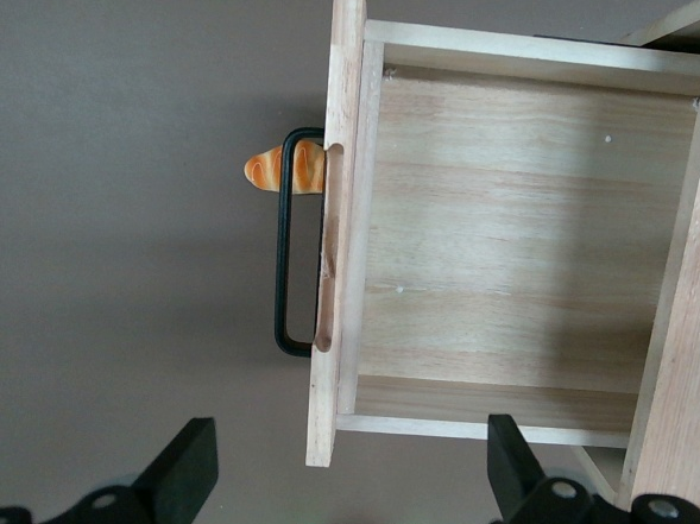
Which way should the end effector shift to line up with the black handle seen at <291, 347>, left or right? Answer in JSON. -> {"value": "left"}
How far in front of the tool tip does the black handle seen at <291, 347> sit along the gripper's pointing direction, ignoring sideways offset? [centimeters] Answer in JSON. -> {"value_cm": 17.9}
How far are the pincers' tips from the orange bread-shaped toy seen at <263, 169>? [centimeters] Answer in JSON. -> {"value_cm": 43.3}
